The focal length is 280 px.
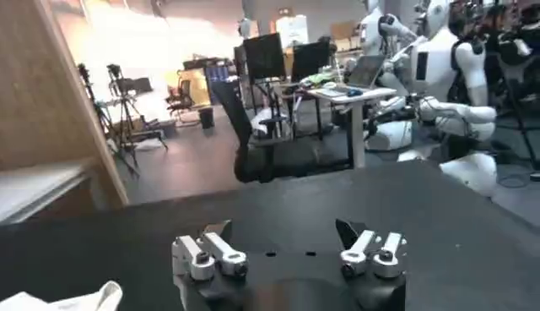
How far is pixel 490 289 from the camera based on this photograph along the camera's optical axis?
313mm

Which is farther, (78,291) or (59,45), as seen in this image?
(59,45)

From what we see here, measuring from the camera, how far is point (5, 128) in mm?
1235

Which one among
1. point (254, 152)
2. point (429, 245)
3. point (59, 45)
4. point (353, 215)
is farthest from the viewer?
point (254, 152)

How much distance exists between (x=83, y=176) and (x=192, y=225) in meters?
0.918

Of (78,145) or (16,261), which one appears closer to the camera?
(16,261)

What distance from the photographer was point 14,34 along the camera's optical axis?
3.745 ft

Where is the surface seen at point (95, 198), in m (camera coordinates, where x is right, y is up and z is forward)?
(-0.807, -0.176, 1.250)

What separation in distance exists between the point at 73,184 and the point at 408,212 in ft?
4.094

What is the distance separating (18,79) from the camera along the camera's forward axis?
1187 mm

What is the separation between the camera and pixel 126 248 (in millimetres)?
524

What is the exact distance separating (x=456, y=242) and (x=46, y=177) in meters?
1.385

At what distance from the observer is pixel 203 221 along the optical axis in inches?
22.33

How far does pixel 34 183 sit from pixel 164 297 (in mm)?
1018

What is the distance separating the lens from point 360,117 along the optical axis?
168.3 centimetres

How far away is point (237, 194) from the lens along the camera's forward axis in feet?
2.175

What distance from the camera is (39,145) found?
1.258m

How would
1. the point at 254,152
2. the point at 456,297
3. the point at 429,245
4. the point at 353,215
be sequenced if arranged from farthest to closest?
the point at 254,152
the point at 353,215
the point at 429,245
the point at 456,297

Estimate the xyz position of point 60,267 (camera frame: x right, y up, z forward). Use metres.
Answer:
(-0.390, -0.198, 0.500)

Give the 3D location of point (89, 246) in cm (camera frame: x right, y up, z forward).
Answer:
(-37.0, -17.5, 55.1)

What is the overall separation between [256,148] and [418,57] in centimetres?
113.1

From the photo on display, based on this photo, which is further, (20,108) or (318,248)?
(20,108)

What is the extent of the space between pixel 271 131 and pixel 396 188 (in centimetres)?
151.3
